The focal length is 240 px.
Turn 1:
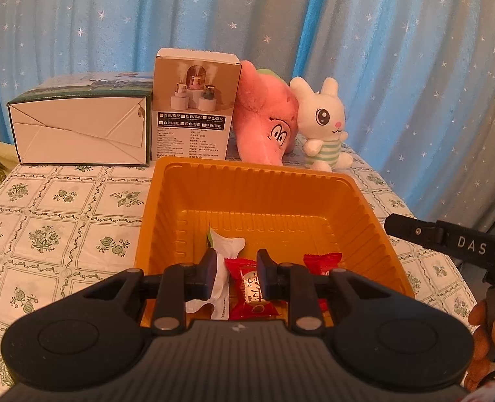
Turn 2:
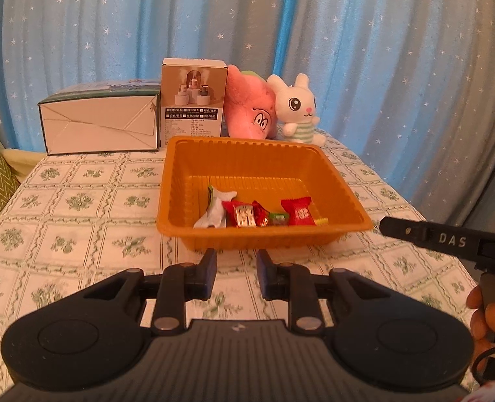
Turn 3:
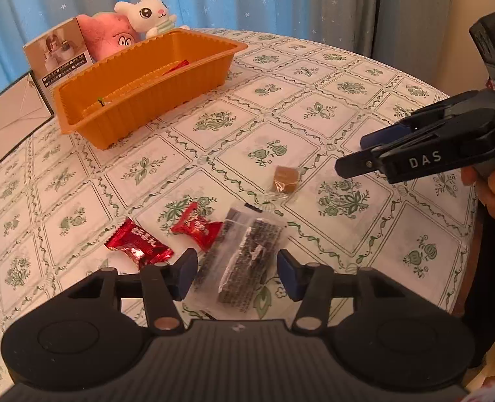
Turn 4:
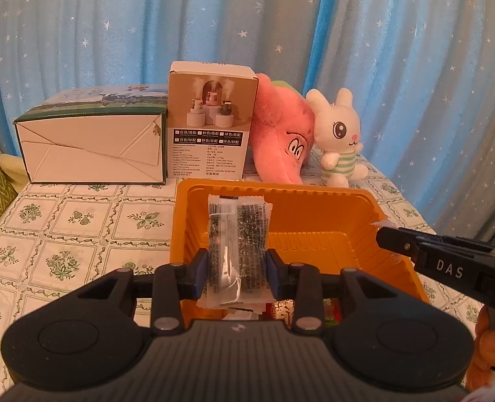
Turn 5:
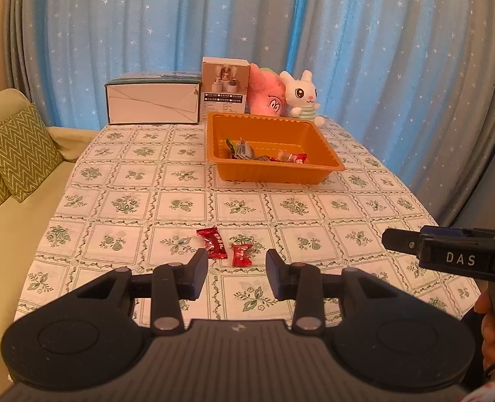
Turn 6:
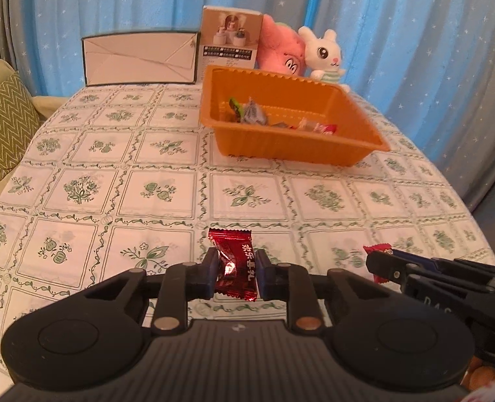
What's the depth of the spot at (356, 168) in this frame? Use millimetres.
364
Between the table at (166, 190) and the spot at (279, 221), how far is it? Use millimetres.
131
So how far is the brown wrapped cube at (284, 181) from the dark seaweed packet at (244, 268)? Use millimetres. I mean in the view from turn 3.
86
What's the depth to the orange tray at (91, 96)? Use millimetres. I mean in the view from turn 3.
339
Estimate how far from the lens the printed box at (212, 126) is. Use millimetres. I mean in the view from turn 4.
362
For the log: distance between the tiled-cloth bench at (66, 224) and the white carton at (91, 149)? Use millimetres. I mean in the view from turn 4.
122
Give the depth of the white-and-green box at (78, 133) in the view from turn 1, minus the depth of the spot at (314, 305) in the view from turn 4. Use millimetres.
241
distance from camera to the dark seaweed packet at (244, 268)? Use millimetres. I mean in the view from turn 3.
152
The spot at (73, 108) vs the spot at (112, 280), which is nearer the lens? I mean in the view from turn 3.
spot at (112, 280)
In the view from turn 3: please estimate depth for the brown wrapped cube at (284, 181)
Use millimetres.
204
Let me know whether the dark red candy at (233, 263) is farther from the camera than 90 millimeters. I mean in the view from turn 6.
Yes
